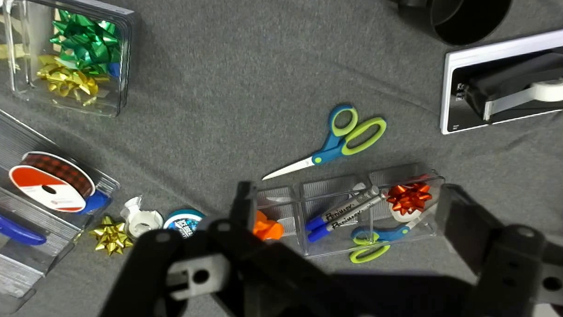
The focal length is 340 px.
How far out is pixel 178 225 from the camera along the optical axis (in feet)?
1.794

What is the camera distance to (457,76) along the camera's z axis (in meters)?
0.464

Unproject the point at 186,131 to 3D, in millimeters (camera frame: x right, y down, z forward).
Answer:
(-135, -38, 484)

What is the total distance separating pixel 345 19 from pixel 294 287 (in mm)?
404

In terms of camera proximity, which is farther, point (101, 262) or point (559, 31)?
point (101, 262)

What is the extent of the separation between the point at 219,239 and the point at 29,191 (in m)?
0.491

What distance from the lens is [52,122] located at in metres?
0.459

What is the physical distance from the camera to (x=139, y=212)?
54.0 cm

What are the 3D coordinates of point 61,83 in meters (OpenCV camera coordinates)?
(-0.229, -0.078, 0.358)

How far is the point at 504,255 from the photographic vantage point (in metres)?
0.094

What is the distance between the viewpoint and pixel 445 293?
0.289 ft

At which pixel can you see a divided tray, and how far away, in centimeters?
[335,248], 59.0 centimeters

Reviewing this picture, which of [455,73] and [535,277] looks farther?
[455,73]

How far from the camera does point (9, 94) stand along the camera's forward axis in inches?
17.15

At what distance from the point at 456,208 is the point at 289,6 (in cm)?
34.2

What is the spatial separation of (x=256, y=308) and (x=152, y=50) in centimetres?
40.4

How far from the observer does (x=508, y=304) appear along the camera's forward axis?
2.90 inches

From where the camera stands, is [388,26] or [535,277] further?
[388,26]
